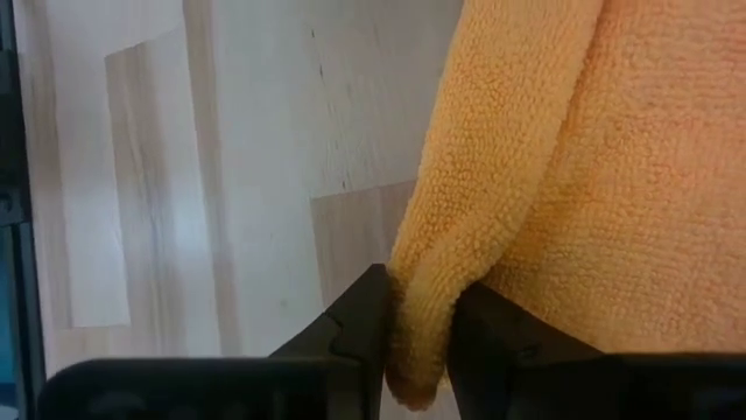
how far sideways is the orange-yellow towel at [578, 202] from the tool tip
I'd say 4.1 cm right.
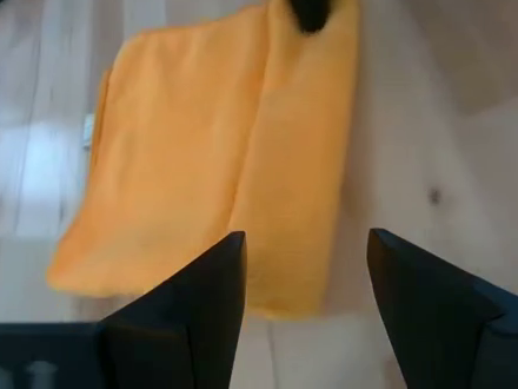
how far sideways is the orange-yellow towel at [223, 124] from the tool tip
I'd say 3.4 cm left.
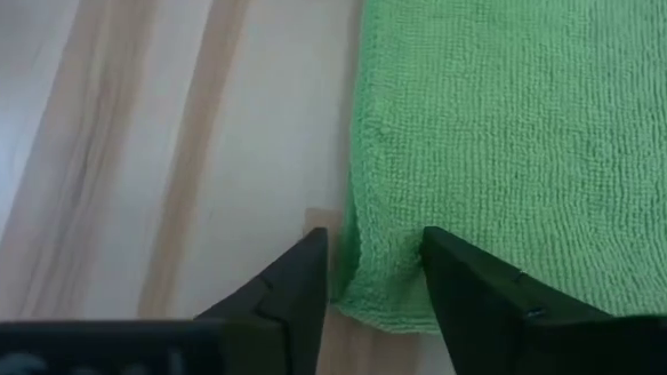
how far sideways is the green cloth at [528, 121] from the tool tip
I'd say 5.1 cm right.
